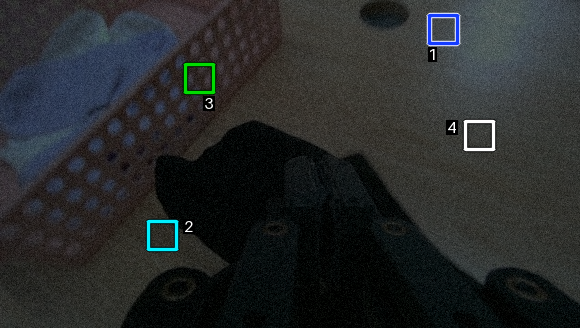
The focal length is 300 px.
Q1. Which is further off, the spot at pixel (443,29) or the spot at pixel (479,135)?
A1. spot at pixel (443,29)

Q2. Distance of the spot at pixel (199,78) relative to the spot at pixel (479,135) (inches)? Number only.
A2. 9

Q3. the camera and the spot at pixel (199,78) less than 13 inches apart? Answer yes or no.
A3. Yes

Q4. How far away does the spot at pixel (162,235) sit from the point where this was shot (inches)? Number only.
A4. 9

